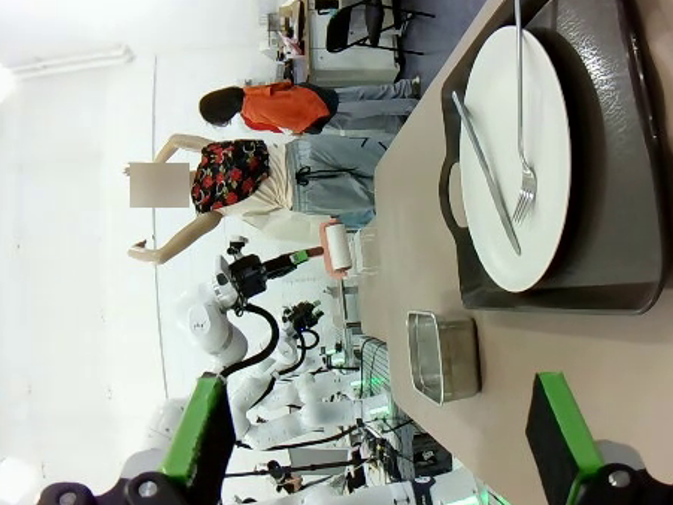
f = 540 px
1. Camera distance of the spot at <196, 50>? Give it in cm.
roughly 458.2 centimeters
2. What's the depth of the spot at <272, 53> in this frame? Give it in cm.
roughly 440.7 centimeters
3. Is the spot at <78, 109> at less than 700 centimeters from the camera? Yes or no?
yes
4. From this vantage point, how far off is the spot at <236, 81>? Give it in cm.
roughly 458.8 centimeters
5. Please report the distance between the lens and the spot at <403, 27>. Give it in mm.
roughly 3990 millimeters
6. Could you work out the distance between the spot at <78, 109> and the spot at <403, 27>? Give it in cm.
roughly 288.4 centimeters
